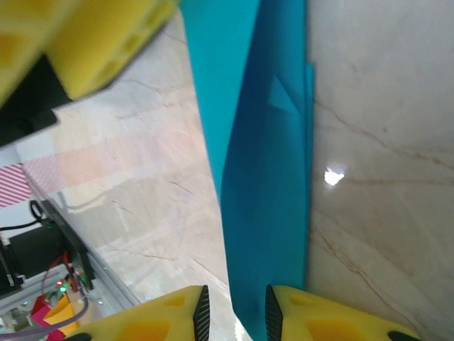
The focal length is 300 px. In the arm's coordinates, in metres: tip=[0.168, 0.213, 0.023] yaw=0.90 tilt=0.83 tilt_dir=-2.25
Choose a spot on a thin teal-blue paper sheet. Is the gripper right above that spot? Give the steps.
Thin teal-blue paper sheet: pixel (253, 76)
Spot straight below the gripper: (259, 284)
Error right in the picture ≈ -0.007 m
Error up in the picture ≈ 0.063 m
Picture right, in the arm's axes = (cos(yaw), sin(yaw)) = (cos(0.90), sin(0.90)) = (0.622, 0.783)
Picture up, in the arm's axes = (-sin(yaw), cos(yaw)) = (-0.783, 0.622)
Move = error right · picture right + error up · picture up = -0.007 · (0.622, 0.783) + 0.063 · (-0.783, 0.622) = (-0.054, 0.034) m
Target = tip + move = (0.168, 0.213) + (-0.054, 0.034) = (0.114, 0.247) m
Distance to move = √((-0.054)² + 0.034²) = 0.064 m
Lined up (within 0.02 m)? 0.064 ≥ 0.02, so no
